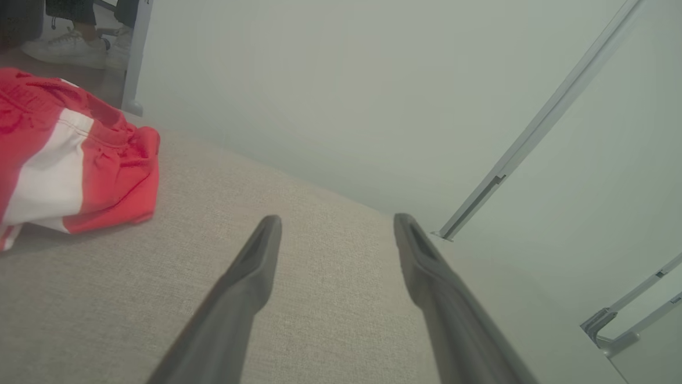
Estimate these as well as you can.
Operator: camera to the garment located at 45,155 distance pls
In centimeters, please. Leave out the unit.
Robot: 19.3
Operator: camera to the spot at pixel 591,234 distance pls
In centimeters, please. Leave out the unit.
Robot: 101.3
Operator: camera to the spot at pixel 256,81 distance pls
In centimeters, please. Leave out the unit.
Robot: 71.6
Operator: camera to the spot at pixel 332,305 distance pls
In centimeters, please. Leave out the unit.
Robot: 28.9
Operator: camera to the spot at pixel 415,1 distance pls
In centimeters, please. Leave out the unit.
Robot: 64.8
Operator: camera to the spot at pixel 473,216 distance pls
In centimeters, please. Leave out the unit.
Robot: 95.1
